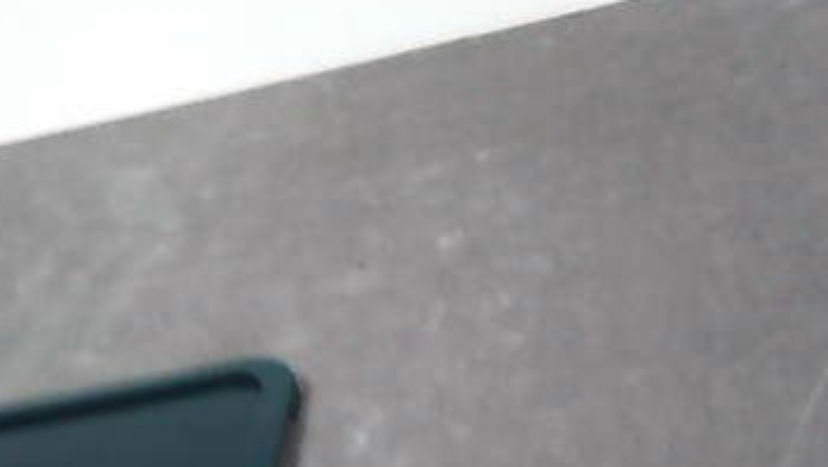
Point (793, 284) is 0.0 in above the table.
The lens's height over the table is 8.2 in.
